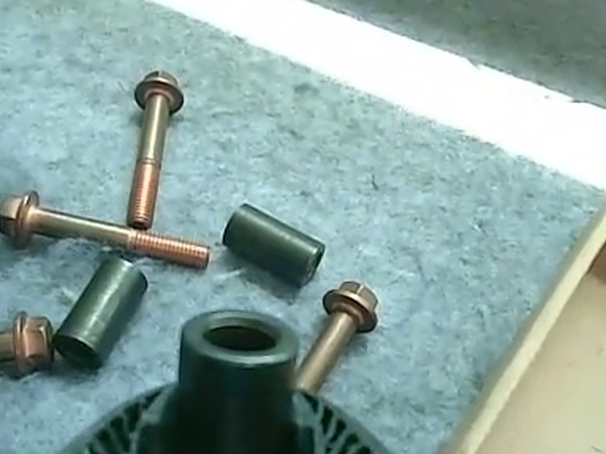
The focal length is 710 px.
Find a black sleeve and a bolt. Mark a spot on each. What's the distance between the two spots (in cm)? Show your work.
Black sleeve: at (234, 427), depth ≈ 10.7 cm
Bolt: at (333, 332), depth ≈ 24.1 cm
Offset across the image ≈ 2.7 cm
Depth offset = 24.1 − 10.7 = 13.4 cm
Straight-line distance = √(offset across the image² + depth offset²) = √(2.7² + 13.4²) = 13.7 cm
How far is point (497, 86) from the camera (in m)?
0.350
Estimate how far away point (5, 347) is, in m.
0.224
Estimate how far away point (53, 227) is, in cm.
25.4
